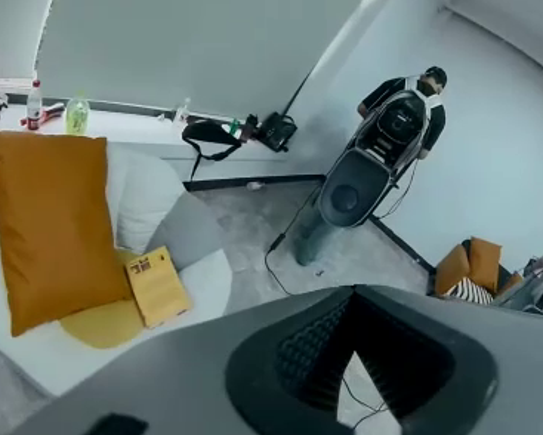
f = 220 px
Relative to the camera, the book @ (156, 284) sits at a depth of 80.0 centimeters.
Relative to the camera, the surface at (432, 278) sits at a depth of 212.4 centimeters.
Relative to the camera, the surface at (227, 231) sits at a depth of 155.5 centimeters.
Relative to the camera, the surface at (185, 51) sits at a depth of 105.7 centimeters.
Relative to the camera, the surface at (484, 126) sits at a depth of 151.4 centimeters.
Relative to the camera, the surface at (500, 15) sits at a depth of 96.0 centimeters.
